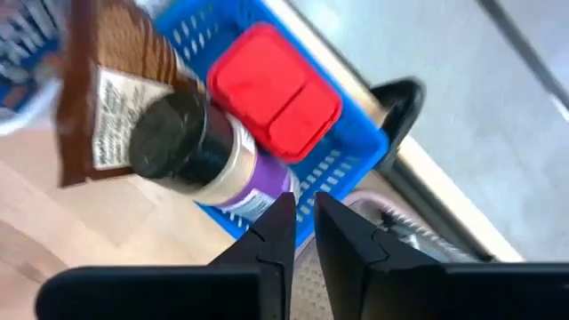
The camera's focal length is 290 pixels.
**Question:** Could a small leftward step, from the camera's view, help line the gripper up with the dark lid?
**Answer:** yes

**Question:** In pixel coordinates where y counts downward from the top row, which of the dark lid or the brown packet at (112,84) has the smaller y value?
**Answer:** the brown packet

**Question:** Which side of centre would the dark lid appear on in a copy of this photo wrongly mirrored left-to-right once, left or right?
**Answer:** right

